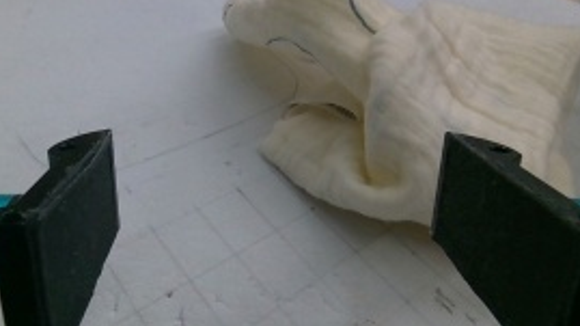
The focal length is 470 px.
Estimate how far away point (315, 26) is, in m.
0.199
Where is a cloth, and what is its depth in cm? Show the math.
Location: (430, 72)
Endpoints: (383, 219), (407, 13)
Size in pixels = sqrt((407 - 383)**2 + (219 - 13)**2) = 207 px
Real size ~ 8.3 cm
Depth = focal length * real size / size in pixels = 470 * 8.3 / 207 = 18.8 cm
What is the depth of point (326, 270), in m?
0.165
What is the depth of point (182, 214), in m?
0.174
